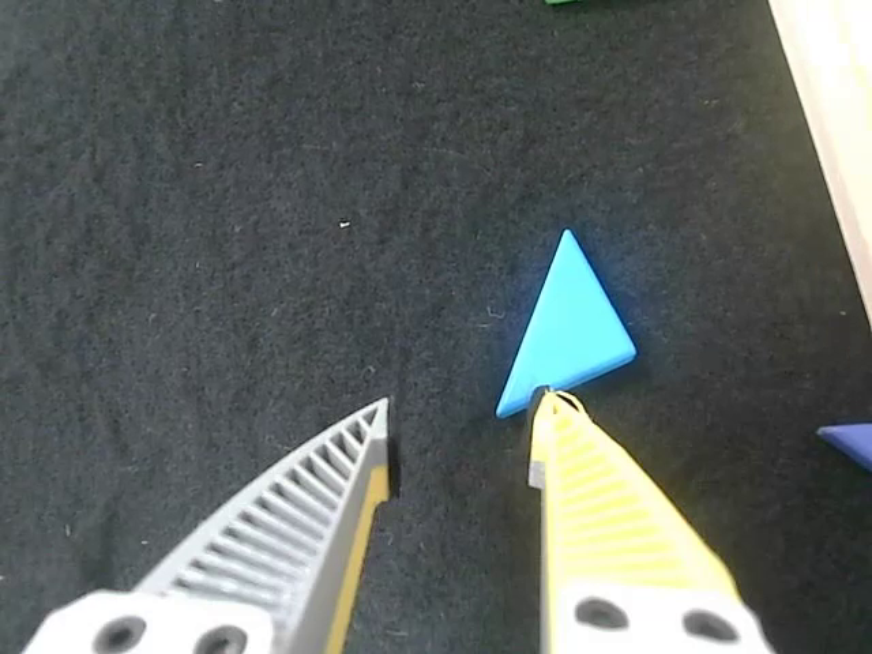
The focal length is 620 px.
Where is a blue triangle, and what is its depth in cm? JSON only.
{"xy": [568, 329], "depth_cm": 14.0}
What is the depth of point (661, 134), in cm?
15.3
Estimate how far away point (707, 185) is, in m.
0.15
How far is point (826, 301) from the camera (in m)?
0.14
